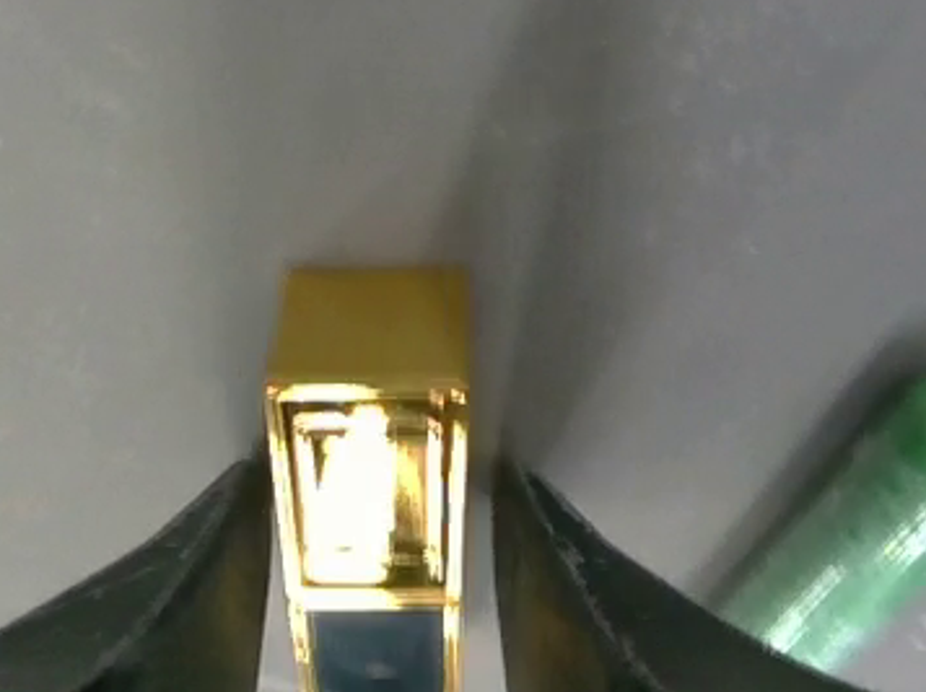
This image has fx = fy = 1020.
Which way would a fan aimed from the green tube seen at (883, 514) at the gold lipstick seen at (367, 519) push the air, left or right as seen by the camera? left
Would a small leftward shift of the gripper, as seen by the wrist camera, take it toward or away from the green tube seen at (883, 514)? away from
